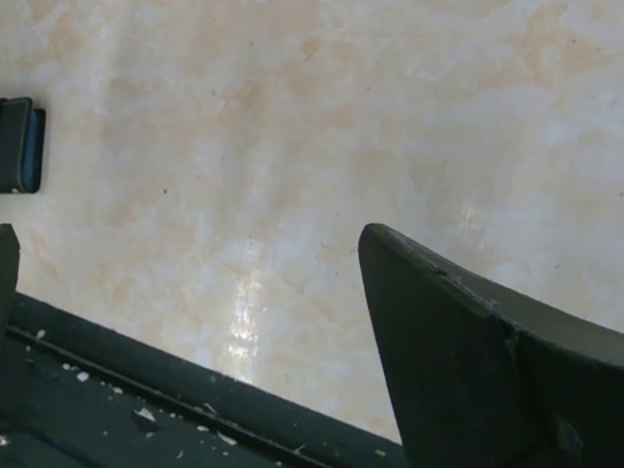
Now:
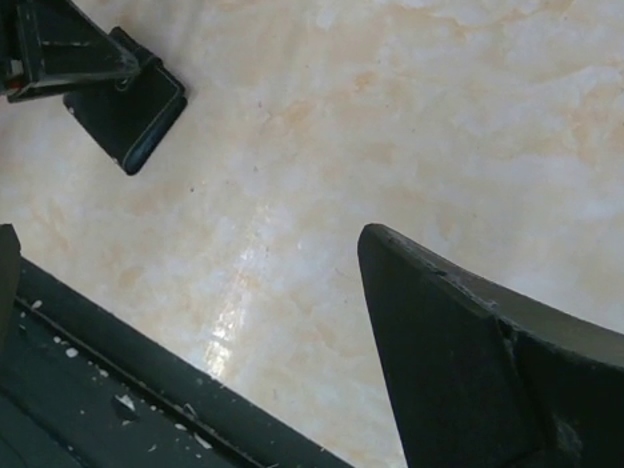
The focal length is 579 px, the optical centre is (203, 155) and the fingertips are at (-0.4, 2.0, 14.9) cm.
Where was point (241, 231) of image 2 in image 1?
[221, 223]
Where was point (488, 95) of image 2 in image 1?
[435, 38]
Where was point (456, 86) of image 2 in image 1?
[402, 34]
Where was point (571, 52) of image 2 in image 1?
out of view
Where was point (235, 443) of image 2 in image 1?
[259, 432]
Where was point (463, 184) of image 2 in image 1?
[428, 133]
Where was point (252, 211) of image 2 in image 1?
[227, 201]
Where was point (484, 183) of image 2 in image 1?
[448, 127]
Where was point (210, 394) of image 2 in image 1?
[225, 389]
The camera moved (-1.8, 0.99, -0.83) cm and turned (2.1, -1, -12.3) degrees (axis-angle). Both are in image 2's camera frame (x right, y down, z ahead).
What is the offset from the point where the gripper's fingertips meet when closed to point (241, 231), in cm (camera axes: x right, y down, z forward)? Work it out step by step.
Match in image 1: (221, 223)
Lens distortion: small
Without the rotation = (221, 223) rotated by (-2.1, 1, 12.3) degrees = (214, 248)
Disparity in x = 214 − 241 = -27 px
Pixels from centre = 214 − 203 = 11 px
Depth = (focal length × move right − pixels from centre × move ahead) ÷ disparity = (579 × (-1.8) − 11 × (-0.83)) ÷ (-27) = (-1042.2 − (-9.13)) ÷ (-27) = -1033.07 ÷ (-27) = 38.3 cm
Right of the camera = (x − centre x) × depth ÷ focal length = (241 − 203) × 38.3 ÷ 579 = 2.5 cm
Down from the camera = (y − centre y) × depth ÷ focal length = (231 − 155) × 38.3 ÷ 579 = 5.0 cm
From the fingertips = (right, down, depth) − fingertips = (2.5, 5.0, 38.3) − (-0.4, 2.0, 14.9) = (2.9, 3.0, 23.4) cm
Would closing now pinch that exact spot? no
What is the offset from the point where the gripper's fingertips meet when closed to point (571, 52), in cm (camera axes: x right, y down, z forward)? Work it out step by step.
Match in image 1: out of view, so can't triangulate
Depth ≈ 30.1 cm
Right of the camera ≈ 19.4 cm
Down from the camera ≈ -5.4 cm
From the fingertips = (right, down, depth) − fingertips = (19.4, -5.4, 30.1) − (-0.4, 2.0, 14.9) = (19.8, -7.4, 15.2) cm
Would closing now pinch that exact spot? no
